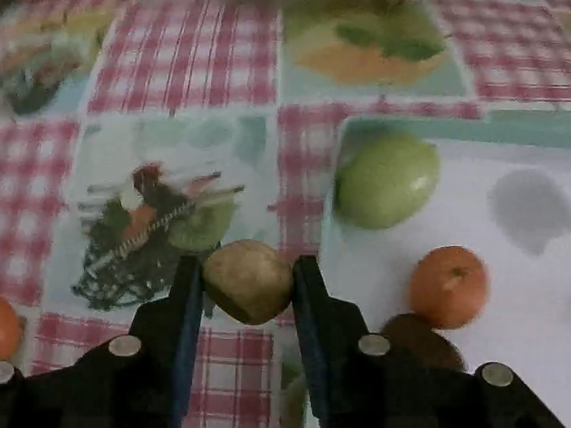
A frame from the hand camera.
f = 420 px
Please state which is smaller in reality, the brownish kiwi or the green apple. The brownish kiwi.
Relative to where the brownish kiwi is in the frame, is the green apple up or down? Up.
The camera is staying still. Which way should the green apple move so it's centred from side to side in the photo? Left.
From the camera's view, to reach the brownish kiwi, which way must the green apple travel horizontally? Left.
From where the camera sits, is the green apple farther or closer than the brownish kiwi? Farther.
